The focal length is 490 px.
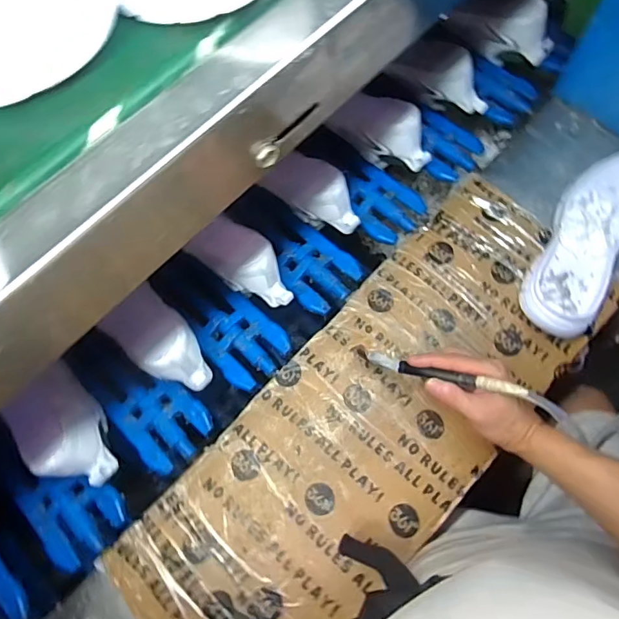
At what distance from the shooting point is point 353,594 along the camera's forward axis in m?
0.53

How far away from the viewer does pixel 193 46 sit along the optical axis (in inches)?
11.19

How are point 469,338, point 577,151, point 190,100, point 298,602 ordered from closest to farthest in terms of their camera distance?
point 190,100, point 298,602, point 469,338, point 577,151

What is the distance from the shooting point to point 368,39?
321mm

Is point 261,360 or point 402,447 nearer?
point 402,447

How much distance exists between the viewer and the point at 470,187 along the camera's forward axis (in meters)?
0.67

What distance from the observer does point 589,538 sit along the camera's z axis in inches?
21.52

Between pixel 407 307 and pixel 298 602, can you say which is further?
pixel 407 307

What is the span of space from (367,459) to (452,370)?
0.14 meters

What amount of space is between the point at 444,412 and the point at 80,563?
1.529 ft

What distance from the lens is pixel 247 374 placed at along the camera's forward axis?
25.50 inches

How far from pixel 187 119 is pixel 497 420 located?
16.39 inches

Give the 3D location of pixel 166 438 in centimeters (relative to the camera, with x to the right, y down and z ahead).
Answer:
(-18.1, 16.1, 63.3)

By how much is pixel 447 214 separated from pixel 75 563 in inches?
25.16

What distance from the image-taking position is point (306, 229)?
2.326ft

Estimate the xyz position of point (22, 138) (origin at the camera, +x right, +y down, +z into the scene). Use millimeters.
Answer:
(-162, -97, 273)

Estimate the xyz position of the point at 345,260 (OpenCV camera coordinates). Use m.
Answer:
(0.052, -0.071, 0.694)

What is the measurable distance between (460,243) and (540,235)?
0.11 meters

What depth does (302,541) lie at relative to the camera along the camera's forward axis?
551mm

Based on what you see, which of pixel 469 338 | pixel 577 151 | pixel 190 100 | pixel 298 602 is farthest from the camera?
pixel 577 151

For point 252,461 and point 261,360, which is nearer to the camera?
point 252,461

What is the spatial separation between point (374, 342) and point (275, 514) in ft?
0.75

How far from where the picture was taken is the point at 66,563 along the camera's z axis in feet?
1.99
